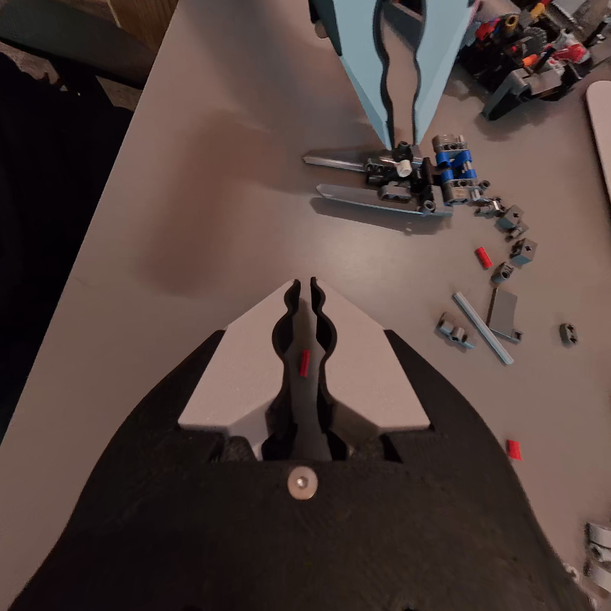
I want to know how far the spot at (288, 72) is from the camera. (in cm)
21.5 cm
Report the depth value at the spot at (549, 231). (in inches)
7.9 in
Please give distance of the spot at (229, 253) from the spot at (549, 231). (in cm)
24.4 cm
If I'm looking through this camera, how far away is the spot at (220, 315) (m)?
0.157 m
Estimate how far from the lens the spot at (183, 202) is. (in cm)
17.4 cm
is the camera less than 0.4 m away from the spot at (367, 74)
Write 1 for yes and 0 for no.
1
